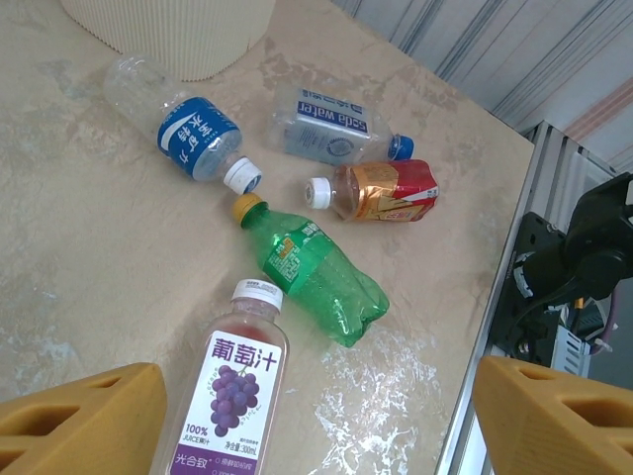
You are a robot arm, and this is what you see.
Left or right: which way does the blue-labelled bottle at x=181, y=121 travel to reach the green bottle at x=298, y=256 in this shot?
right
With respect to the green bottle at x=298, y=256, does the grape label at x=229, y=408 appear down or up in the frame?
down
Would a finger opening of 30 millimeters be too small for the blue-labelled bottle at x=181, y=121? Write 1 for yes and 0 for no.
1
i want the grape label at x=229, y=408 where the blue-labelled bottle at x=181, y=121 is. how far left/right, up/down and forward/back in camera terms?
left by 56 millimeters, then up by 214 millimeters, then forward by 69 millimeters
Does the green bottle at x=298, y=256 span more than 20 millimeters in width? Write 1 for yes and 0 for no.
1
